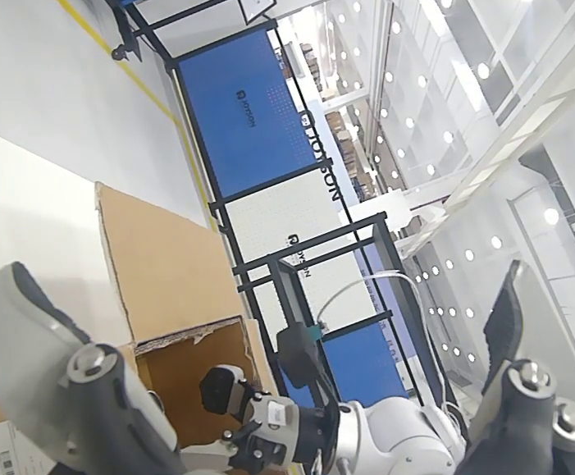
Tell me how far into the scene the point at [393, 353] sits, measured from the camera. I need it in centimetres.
313.6
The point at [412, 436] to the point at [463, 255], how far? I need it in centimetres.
622.0
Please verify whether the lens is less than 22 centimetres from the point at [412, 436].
no
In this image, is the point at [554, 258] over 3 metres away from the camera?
yes
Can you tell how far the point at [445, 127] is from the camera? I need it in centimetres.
546.3
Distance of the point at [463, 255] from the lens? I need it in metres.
6.016
